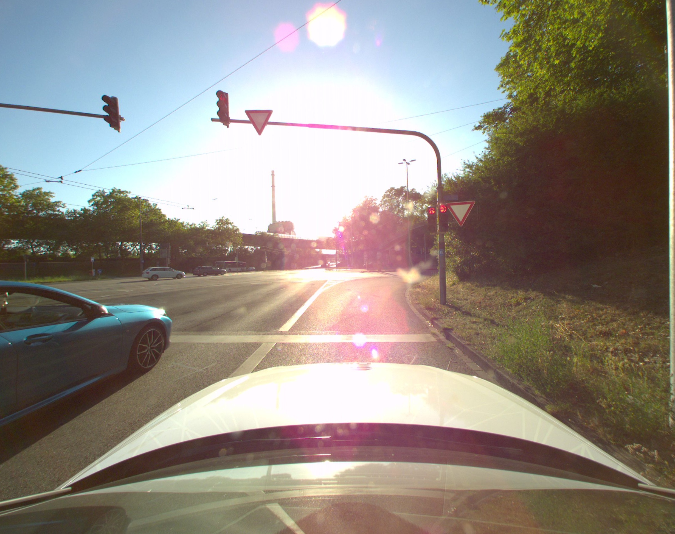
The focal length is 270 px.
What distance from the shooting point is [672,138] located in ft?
6.64

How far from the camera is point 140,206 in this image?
59611 mm

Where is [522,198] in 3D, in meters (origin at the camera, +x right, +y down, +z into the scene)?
(6.06, -2.21, 8.50)

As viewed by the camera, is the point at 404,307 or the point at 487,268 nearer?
the point at 404,307

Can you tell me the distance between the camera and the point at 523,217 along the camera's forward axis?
8785 mm

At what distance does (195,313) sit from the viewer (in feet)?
27.6

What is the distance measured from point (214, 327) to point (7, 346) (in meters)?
4.34

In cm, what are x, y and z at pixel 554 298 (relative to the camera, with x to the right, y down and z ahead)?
(507, 73, 608)

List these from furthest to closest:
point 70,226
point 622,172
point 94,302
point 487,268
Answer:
point 70,226 > point 487,268 > point 622,172 > point 94,302

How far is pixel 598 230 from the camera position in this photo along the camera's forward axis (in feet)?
23.4

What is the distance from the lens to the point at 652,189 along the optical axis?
670 centimetres

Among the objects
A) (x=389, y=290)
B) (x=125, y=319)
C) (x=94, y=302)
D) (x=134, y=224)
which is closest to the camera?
(x=94, y=302)

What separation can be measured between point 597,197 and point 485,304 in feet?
14.0

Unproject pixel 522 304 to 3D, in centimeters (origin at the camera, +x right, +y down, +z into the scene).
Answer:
(451, 91, 636)

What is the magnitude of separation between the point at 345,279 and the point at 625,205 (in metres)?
16.4

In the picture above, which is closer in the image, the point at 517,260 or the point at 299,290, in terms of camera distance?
the point at 517,260

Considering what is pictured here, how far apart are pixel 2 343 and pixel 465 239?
11.5m

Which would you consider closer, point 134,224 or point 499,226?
point 499,226

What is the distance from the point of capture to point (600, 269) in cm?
612

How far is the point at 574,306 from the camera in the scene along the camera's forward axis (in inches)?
207

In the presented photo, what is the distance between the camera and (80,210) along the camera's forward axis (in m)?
63.4

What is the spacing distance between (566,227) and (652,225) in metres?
1.69

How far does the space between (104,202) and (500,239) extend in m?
73.8
